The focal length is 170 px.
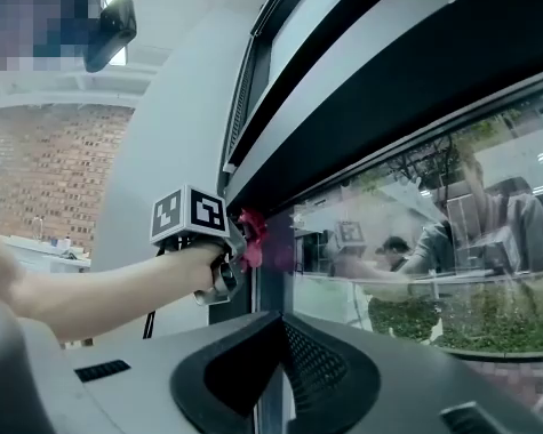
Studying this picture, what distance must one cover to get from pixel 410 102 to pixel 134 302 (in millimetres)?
310

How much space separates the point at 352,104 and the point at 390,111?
3.0 cm

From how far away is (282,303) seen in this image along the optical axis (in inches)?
15.20

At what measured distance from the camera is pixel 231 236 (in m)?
0.247

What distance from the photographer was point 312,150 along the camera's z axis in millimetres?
156

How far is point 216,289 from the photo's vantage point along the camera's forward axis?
0.242 metres

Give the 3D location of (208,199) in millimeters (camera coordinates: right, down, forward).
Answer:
(-88, -25, 234)

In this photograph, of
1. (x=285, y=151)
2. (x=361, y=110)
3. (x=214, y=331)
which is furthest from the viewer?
(x=285, y=151)

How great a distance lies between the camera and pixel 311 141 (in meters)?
0.144

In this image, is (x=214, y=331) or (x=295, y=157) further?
(x=295, y=157)

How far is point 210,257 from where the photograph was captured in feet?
0.762

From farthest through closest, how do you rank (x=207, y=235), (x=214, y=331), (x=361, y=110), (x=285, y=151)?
(x=207, y=235) → (x=285, y=151) → (x=361, y=110) → (x=214, y=331)

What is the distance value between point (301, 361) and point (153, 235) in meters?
0.224

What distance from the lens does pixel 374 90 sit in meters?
0.086

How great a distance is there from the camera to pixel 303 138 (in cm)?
14.2

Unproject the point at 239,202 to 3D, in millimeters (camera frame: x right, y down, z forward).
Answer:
(-58, -26, 311)

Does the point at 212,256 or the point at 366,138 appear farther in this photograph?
the point at 212,256

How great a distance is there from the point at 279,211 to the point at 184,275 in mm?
213

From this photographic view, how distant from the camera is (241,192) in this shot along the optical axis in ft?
0.874

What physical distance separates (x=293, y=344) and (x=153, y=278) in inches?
6.90

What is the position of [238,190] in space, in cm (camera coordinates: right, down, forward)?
(-5.3, -4.3, 27.4)

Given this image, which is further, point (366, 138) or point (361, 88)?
point (366, 138)

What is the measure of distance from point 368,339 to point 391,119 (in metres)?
0.147
